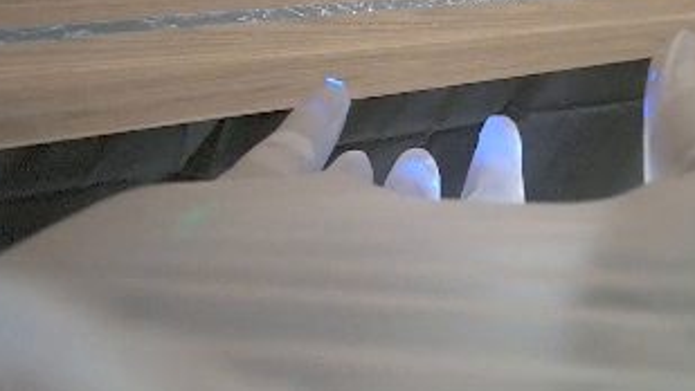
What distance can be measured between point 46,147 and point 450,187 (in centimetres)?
45.3

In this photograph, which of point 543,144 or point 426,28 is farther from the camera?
point 543,144

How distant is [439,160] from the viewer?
0.66 meters

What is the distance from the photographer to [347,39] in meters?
0.43

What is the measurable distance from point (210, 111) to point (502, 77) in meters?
0.38

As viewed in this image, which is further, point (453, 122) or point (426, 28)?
point (453, 122)

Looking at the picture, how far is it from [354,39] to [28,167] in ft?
1.21

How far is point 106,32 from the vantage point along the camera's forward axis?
0.36 metres

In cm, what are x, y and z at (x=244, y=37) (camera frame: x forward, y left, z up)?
(39.5, 7.6, 11.3)

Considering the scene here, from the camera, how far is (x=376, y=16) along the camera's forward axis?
0.40 metres

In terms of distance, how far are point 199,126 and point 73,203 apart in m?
0.14

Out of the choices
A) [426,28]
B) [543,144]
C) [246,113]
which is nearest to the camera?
[426,28]

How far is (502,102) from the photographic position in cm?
67.7

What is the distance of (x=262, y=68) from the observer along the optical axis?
46.9 cm

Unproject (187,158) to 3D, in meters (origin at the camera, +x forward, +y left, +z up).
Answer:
(0.608, 0.173, 0.042)

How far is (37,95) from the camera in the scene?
0.45 metres

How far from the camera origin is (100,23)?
34.6cm

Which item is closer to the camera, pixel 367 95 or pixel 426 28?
pixel 426 28

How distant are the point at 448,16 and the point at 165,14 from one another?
0.22m

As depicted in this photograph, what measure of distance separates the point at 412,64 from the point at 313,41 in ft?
0.48

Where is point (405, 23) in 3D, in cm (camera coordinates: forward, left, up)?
(42.3, -5.3, 13.9)

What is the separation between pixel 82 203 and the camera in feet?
1.94

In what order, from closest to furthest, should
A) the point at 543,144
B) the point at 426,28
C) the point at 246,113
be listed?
the point at 426,28, the point at 246,113, the point at 543,144
